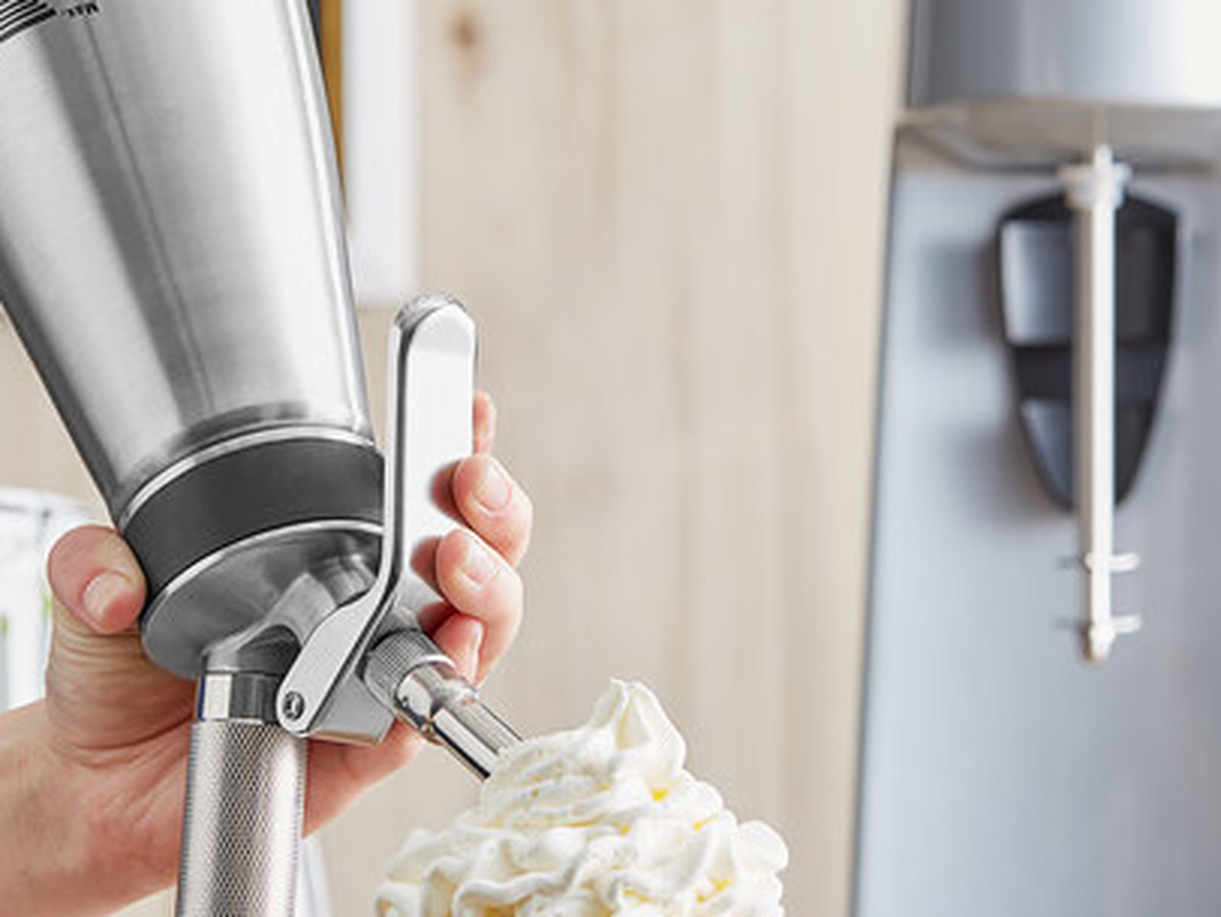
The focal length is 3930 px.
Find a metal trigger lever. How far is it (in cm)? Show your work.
Location: (407, 596)
Opposite edges: (377, 735), (437, 296)
Apparent span = sqrt((437 - 377)^2 + (735 - 296)^2) = 443 px
Actual span: about 8.6 cm
Depth = focal length * actual span / apparent span = 3930 * 8.6 / 443 = 76.3 cm
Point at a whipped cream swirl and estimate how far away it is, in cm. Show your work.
Location: (590, 864)
Opposite edges: (380, 888), (783, 843)
Apparent span = sqrt((783 - 380)^2 + (888 - 843)^2) = 406 px
Actual span: about 8.2 cm
Depth = focal length * actual span / apparent span = 3930 * 8.2 / 406 = 79.4 cm
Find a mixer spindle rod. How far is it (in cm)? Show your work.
Location: (1099, 392)
Opposite edges: (1099, 145), (1099, 662)
Apparent span = 662 - 145 = 517 px
Actual span: about 17.5 cm
Depth = focal length * actual span / apparent span = 3930 * 17.5 / 517 = 133.0 cm
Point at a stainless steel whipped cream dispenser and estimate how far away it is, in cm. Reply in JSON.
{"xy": [142, 139], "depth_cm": 80.7}
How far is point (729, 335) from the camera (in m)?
1.562
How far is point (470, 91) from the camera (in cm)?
157.0
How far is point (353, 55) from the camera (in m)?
1.553
